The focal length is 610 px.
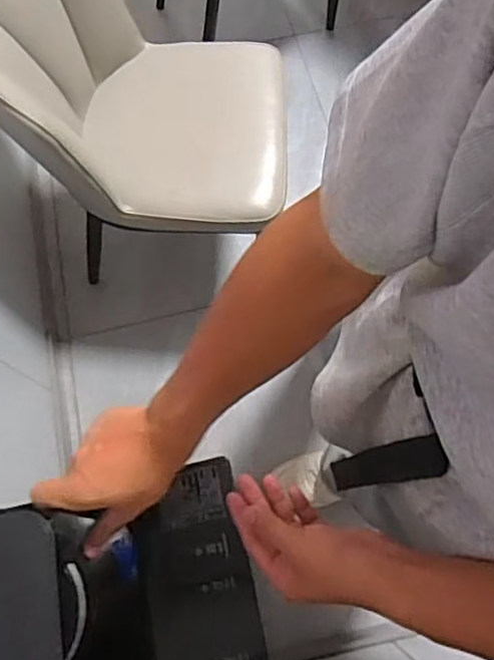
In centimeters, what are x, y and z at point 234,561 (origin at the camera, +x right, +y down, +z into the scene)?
(-1.4, 24.4, 73.8)

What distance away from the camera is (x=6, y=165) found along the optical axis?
1.366 metres

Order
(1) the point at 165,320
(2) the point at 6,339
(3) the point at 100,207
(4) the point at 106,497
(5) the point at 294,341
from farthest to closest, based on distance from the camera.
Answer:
(1) the point at 165,320 > (2) the point at 6,339 > (3) the point at 100,207 > (4) the point at 106,497 > (5) the point at 294,341

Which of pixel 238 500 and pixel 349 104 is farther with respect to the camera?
pixel 238 500

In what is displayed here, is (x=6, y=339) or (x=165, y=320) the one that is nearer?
(x=6, y=339)

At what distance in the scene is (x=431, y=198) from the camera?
1.008 feet

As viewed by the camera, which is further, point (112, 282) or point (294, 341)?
point (112, 282)

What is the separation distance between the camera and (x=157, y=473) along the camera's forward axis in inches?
21.20

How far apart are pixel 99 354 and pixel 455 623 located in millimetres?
1146

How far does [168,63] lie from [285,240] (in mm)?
1002

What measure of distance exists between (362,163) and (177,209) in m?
0.855

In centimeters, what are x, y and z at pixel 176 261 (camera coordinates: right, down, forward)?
(-19.3, -19.3, 165.1)

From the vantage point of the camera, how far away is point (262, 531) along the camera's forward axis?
57.9 centimetres

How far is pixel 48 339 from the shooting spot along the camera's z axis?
142.5cm

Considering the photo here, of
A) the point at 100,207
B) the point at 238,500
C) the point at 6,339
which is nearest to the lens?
the point at 238,500

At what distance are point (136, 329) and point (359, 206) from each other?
4.142 feet

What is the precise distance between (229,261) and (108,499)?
3.552 ft

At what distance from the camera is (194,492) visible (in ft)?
2.439

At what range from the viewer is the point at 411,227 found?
12.85 inches

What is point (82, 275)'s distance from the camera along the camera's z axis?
1.568 meters

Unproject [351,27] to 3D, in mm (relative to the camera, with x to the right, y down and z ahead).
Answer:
(338, -976, 1819)

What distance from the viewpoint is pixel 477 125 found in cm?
24.4

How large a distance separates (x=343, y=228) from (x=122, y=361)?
1199mm
